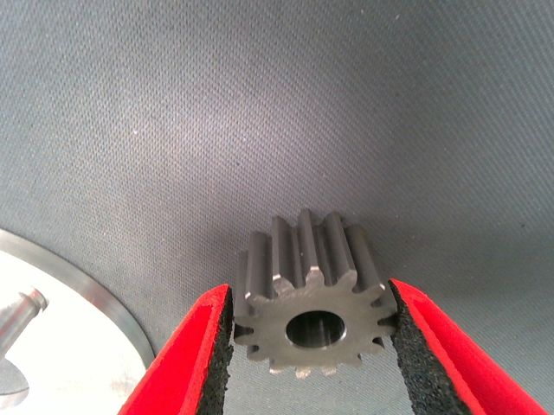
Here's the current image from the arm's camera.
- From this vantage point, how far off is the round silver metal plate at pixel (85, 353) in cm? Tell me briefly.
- About 11.7 cm.
